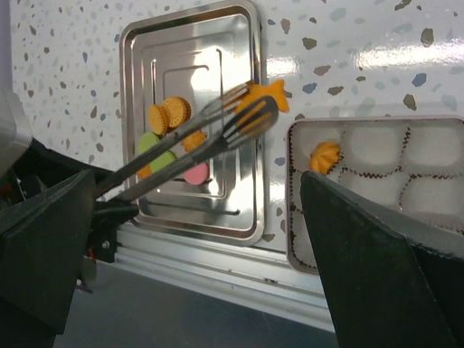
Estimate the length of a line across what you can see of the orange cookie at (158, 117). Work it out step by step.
Physical size ≈ 4.5 cm
Edge pixels: (158, 105), (158, 134)
Size in pixels = 134 - 105 = 29 px
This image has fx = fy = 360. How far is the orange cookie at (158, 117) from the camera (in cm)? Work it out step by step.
Distance from the camera = focal length × physical size / size in pixels = 360 × 4.5 / 29 = 55.9 cm
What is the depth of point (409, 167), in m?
0.369
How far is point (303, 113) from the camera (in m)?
0.460
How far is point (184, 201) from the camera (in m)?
0.564
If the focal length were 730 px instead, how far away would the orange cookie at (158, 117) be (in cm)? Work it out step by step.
Distance from the camera = focal length × physical size / size in pixels = 730 × 4.5 / 29 = 113.3 cm
